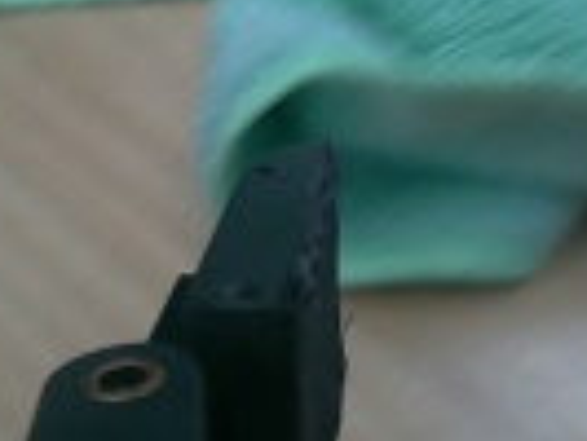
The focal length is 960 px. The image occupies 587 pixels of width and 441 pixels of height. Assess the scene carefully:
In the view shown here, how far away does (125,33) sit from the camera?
0.715ft

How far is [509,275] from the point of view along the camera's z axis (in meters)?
0.167

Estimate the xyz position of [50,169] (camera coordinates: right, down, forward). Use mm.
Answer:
(-49, -11, 205)

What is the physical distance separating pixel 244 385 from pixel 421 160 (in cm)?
10.3

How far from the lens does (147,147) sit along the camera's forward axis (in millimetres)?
202

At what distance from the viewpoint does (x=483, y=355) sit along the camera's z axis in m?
0.163

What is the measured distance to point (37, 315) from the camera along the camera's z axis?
0.190 m

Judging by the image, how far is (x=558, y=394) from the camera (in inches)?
6.19

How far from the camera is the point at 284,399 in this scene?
76mm

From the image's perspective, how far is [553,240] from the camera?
168 mm

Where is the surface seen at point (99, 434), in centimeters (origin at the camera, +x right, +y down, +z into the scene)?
(-1.3, 1.4, 6.7)

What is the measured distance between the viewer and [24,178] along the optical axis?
0.206 meters

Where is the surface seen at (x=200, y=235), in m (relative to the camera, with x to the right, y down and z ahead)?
(-0.017, 0.003, 0.187)
